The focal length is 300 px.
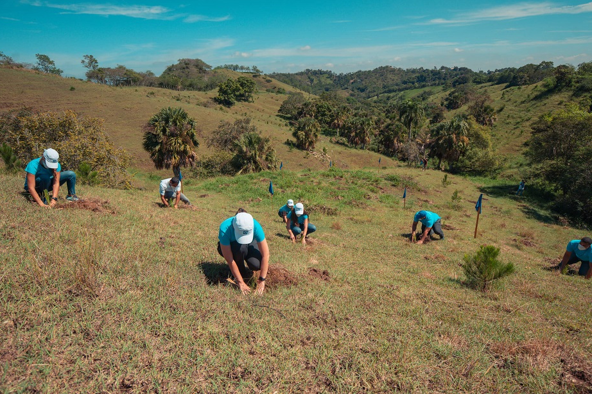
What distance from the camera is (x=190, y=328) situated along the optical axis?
3.50 m

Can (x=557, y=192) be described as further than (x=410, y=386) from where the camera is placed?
Yes

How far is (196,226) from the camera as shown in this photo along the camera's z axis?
29.8 feet

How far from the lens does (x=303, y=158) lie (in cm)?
4917

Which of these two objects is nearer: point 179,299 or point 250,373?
point 250,373

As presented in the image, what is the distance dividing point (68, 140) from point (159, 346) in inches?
770

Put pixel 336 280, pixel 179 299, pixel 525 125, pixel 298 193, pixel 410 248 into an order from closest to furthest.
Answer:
1. pixel 179 299
2. pixel 336 280
3. pixel 410 248
4. pixel 298 193
5. pixel 525 125

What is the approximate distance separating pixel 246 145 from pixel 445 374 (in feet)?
90.6

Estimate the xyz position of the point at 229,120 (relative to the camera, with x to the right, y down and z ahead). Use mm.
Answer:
(-12654, -14581, 57054)

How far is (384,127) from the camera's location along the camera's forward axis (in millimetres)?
65350

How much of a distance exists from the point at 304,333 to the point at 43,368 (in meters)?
2.60

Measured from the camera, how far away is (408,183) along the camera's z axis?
24990 mm

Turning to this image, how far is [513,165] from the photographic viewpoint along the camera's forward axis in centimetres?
4080

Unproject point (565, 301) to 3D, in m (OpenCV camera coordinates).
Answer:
(5.41, 2.10, 6.07)

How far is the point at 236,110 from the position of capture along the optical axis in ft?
262

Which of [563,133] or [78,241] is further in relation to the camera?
[563,133]

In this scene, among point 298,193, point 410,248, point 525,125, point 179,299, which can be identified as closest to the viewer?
point 179,299

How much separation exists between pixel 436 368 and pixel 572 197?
1002 inches

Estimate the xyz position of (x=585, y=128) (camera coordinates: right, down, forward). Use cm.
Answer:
(2508, -592, 2632)

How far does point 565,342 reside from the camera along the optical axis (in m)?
3.95

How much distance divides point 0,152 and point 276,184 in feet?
48.3

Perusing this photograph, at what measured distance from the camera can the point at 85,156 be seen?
689 inches

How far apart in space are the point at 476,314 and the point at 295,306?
10.2 ft
